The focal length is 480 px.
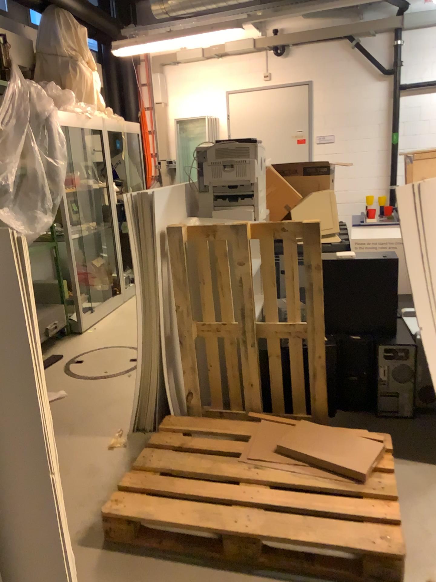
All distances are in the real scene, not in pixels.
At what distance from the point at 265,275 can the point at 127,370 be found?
1.63 m

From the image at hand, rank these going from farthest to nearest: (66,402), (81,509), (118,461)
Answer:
(66,402), (118,461), (81,509)

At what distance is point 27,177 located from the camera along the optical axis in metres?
3.80

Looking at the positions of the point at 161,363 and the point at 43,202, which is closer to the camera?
the point at 161,363

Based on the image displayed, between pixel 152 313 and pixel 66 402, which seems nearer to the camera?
pixel 152 313

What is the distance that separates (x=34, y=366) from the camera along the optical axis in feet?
3.85

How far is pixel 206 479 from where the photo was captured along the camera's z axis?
84.8 inches

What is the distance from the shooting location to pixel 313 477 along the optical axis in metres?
2.12

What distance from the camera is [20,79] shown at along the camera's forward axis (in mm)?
3756

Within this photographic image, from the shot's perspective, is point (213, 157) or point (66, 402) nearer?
point (213, 157)

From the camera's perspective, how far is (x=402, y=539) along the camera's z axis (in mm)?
1915

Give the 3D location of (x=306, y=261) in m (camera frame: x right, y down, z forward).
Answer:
(0.47, -0.12, 2.52)

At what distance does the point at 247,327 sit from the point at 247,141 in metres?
1.19

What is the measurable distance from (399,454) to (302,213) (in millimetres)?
1995

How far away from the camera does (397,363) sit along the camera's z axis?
108 inches

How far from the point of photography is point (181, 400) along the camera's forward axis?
280cm

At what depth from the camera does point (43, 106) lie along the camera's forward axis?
155 inches

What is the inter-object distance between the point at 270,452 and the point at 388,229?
236 centimetres

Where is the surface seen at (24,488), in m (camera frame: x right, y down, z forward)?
(-0.50, 0.53, 1.26)

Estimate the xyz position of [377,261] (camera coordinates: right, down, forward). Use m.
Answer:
(0.92, -0.13, 2.77)

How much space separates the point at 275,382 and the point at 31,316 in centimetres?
183

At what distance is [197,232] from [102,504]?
4.71 feet

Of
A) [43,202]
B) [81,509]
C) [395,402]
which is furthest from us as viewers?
[43,202]
